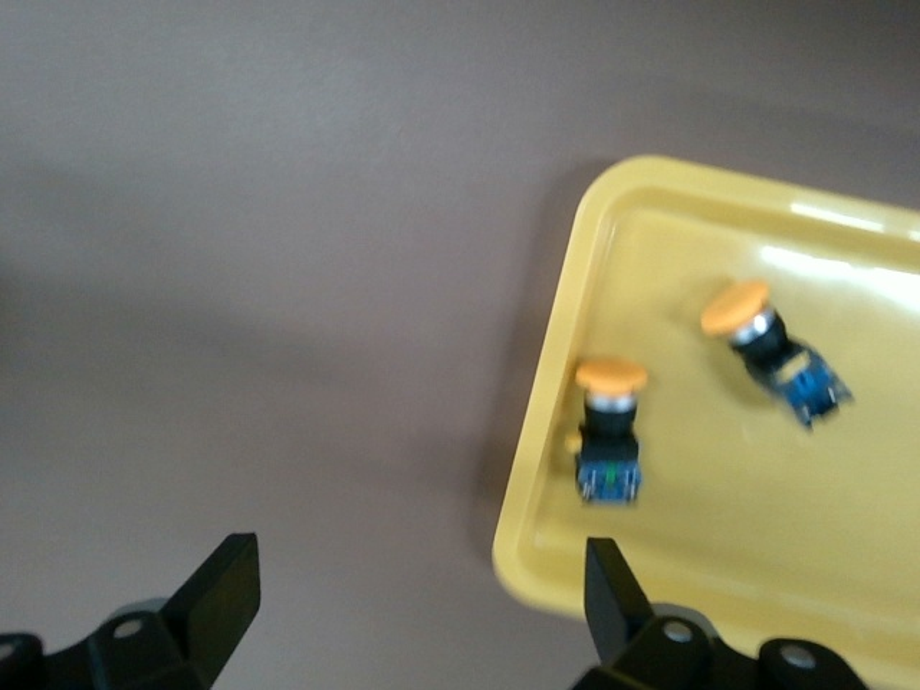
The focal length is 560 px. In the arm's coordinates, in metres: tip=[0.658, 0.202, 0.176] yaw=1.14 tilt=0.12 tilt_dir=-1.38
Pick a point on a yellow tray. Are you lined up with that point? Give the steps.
Yellow tray: at (768, 525)
Where the gripper would land: (472, 390)
Gap right in the picture: about 0.182 m
Gap up in the picture: about -0.086 m
Picture right, in the arm's axes = (cos(yaw), sin(yaw)) = (cos(1.14), sin(1.14)) = (0.418, 0.909)
Picture up, in the arm's axes = (-sin(yaw), cos(yaw)) = (-0.909, 0.418)
Move = gap right * picture right + gap up * picture up = 0.182 * (0.418, 0.909) + (-0.086) * (-0.909, 0.418) = (0.154, 0.129) m
Goal = tip + move = (0.658, 0.202) + (0.154, 0.129) = (0.812, 0.331) m
Length of the move = sqrt(0.154^2 + 0.129^2) = 0.201 m
Lined up (within 0.02 m)? 0.201 >= 0.02, so no
